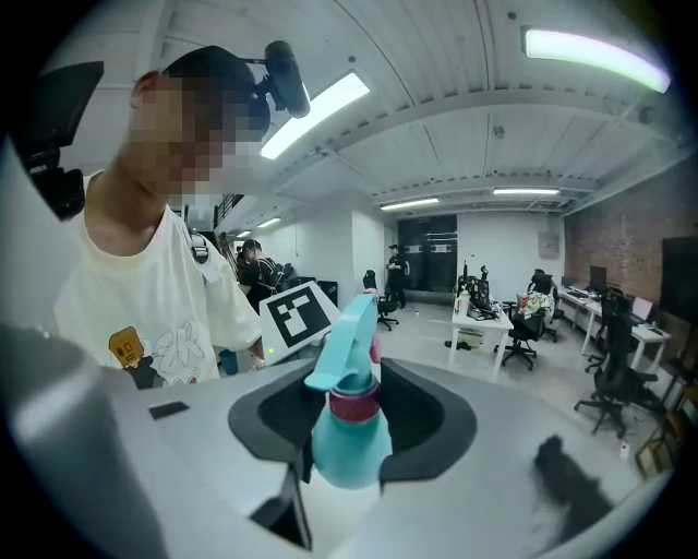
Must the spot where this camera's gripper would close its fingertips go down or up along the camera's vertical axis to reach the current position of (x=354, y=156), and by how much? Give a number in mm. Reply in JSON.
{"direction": "up", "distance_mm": 1797}

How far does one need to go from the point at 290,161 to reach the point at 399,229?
3.79 m

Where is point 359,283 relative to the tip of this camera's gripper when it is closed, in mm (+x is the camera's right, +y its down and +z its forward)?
(129, 19, 3459)

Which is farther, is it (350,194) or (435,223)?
(435,223)

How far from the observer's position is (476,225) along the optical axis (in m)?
3.72

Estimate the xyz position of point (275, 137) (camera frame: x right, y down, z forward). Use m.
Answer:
(-0.659, -1.202, 1.046)

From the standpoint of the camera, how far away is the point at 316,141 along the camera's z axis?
1.60m

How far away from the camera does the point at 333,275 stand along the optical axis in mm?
3642

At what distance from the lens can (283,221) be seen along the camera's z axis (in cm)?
424.9

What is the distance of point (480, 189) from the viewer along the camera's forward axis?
2.37 m

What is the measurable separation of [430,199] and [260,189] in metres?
3.02

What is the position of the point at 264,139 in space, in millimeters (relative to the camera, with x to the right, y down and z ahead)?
(-1023, -1614, 1405)

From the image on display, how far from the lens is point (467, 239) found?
12.871 feet

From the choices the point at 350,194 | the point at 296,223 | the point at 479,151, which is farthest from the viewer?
the point at 296,223

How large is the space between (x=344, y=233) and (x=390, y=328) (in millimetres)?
2128

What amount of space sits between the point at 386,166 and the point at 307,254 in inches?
104.13

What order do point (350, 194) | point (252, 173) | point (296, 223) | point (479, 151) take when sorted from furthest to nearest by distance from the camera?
1. point (296, 223)
2. point (350, 194)
3. point (252, 173)
4. point (479, 151)

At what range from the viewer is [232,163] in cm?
167.9

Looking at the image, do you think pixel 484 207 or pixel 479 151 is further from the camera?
pixel 484 207

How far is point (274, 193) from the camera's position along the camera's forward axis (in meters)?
2.52

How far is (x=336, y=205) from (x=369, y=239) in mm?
1055

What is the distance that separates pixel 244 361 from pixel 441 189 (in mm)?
4457

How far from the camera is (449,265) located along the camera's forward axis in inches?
171.84

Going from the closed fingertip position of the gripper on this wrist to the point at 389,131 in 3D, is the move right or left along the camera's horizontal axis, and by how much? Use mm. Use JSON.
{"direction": "right", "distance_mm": 375}

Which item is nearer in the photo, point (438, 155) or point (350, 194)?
point (438, 155)

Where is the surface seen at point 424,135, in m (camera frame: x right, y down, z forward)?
(0.857, -1.740, 1.518)

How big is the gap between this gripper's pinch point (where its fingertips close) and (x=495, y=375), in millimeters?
2148
